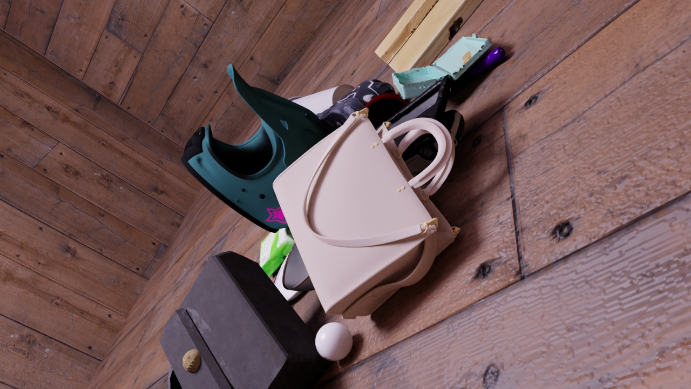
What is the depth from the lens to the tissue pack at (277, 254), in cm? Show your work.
Edge pixels: (288, 228), (262, 268)
Actual size across the line of sight: about 9.1 cm
Size in the image = sqrt((288 - 262)^2 + (268 - 228)^2) = 48 px
Focal length: about 500 px
Depth = focal length * actual size / size in the image = 500 * 9.1 / 48 = 94.8 cm
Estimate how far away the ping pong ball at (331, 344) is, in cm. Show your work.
Edge pixels: (333, 322), (333, 361)
Actual size across the line of sight: about 4.2 cm
Size in the image = 361 - 322 = 39 px
Depth = focal length * actual size / size in the image = 500 * 4.2 / 39 = 53.8 cm
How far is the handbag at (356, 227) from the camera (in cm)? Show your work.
Edge pixels: (365, 108), (365, 316)
Actual size across the line of sight: about 22.1 cm
Size in the image = 316 - 108 = 208 px
Depth = focal length * actual size / size in the image = 500 * 22.1 / 208 = 53.1 cm
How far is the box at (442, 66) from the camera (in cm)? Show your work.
Edge pixels: (397, 89), (490, 41)
Actual size across the line of sight: about 15.5 cm
Size in the image = sqrt((490 - 397)^2 + (89 - 41)^2) = 105 px
Depth = focal length * actual size / size in the image = 500 * 15.5 / 105 = 73.8 cm
